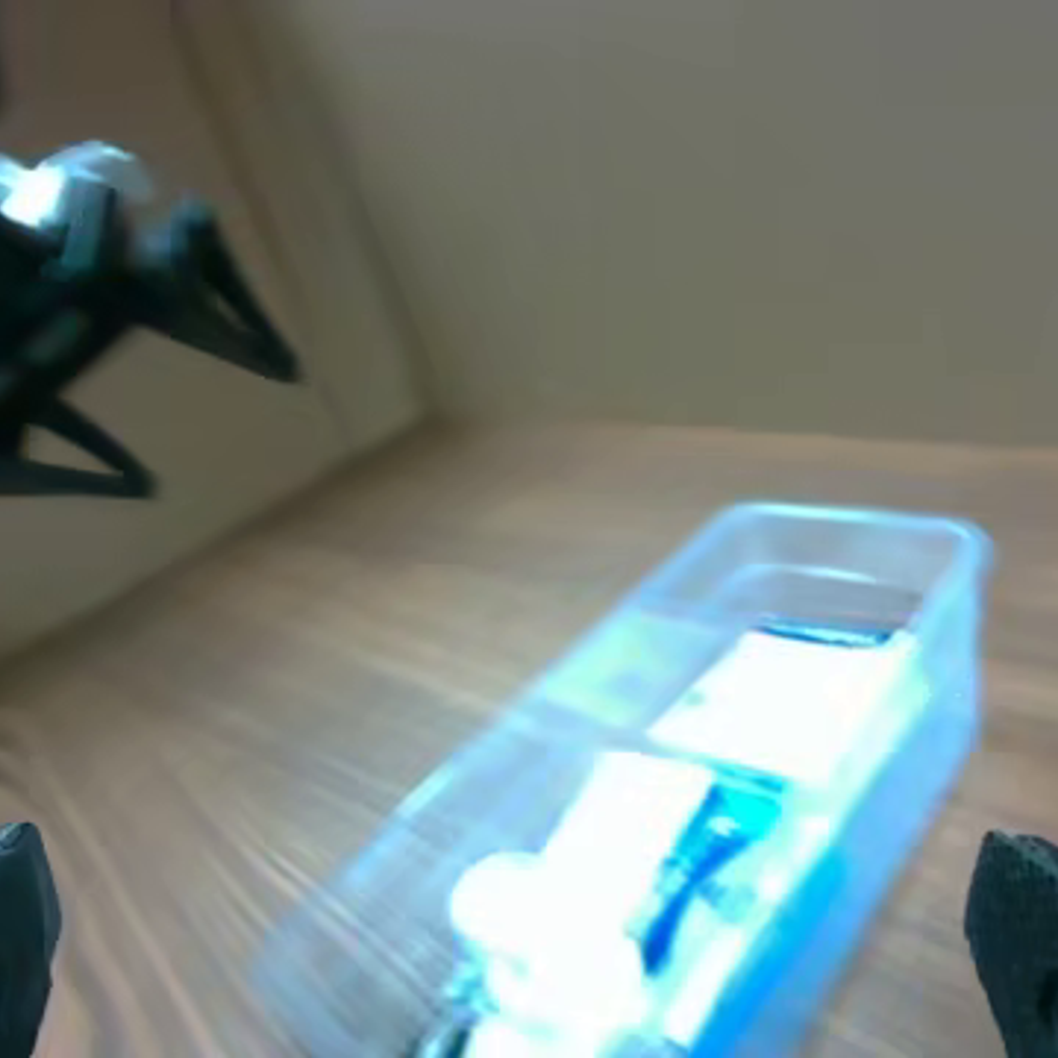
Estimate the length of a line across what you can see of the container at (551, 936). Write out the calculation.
Actual size ~ 16.9 cm
Edges: (537, 677), (823, 989)
Apparent size = sqrt((823 - 537)**2 + (989 - 677)**2) = 423 px
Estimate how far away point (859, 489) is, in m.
0.67
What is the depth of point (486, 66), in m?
0.80
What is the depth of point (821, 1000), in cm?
33.9
